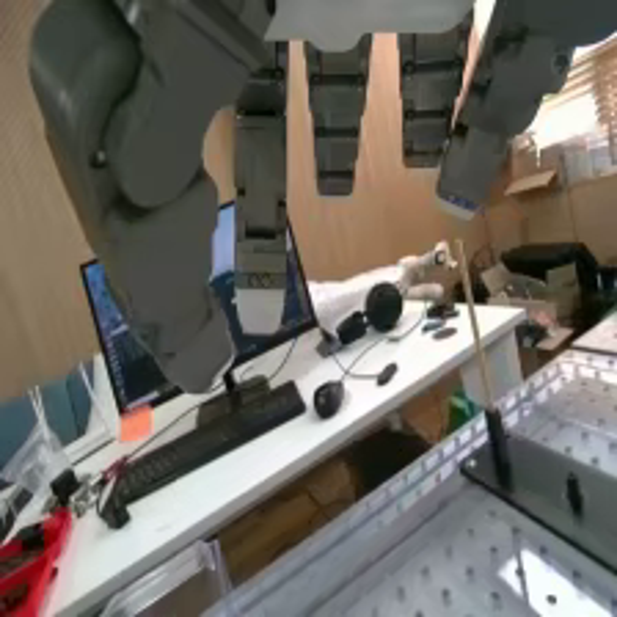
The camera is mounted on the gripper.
### the depth at pixel <23, 48>? (in meters)
2.3 m.

### What's the depth to pixel <39, 158>? (in meters)
2.3 m.

### How far off is pixel <48, 216> from whoever took this picture? (in meters)
2.4 m.

### Is pixel <210, 455> further away from the camera than pixel <521, 144>?
No.

### What's the camera's distance to pixel <532, 345>? (in meters)
2.1 m.

### distance camera pixel <582, 406>
(in meters)
0.4 m.

### What is the true 3D distance from pixel <582, 406> to pixel <48, 216>? (in meters)
2.8 m.

